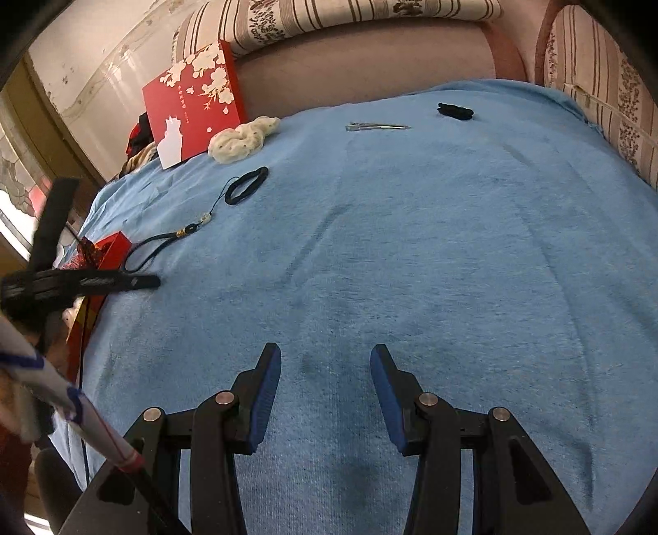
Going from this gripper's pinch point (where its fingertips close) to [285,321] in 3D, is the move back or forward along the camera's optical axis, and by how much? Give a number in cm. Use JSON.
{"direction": "forward", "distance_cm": 3.0}

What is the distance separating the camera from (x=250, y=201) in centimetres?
24.7

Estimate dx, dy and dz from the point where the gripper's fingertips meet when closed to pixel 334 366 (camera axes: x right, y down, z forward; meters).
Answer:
(0.004, 0.008, 0.003)

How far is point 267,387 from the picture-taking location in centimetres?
9.1

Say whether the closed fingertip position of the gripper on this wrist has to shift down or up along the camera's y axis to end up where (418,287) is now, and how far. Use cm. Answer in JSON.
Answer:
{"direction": "up", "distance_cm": 3.4}

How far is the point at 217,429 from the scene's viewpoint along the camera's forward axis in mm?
60

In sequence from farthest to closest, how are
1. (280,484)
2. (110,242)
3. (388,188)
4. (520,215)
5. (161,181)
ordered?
(161,181) → (110,242) → (388,188) → (520,215) → (280,484)

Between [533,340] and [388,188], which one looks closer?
[533,340]

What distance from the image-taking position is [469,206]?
167mm

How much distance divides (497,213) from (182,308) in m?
0.268

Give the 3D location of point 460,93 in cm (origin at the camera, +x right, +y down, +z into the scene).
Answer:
(24.7, -34.8, 31.3)

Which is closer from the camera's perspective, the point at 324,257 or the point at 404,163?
the point at 324,257

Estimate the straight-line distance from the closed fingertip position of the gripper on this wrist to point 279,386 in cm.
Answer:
3.5

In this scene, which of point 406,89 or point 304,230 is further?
point 406,89

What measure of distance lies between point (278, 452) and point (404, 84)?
1.906 ft

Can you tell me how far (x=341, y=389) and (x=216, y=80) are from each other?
537 mm

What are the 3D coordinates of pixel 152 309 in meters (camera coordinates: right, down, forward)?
(-0.168, 0.025, 0.204)

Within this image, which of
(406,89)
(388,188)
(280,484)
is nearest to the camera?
(280,484)

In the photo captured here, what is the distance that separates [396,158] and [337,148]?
0.252 ft

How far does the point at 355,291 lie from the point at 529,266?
4.71 inches

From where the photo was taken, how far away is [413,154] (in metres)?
0.223

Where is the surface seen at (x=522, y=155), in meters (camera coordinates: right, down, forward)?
(0.207, -0.135, 0.178)

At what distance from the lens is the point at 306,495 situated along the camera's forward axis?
0.093 metres

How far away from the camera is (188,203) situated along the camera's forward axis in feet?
0.960

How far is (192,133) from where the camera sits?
0.405m

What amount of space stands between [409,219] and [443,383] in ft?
0.394

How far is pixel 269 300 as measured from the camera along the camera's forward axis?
0.566 ft
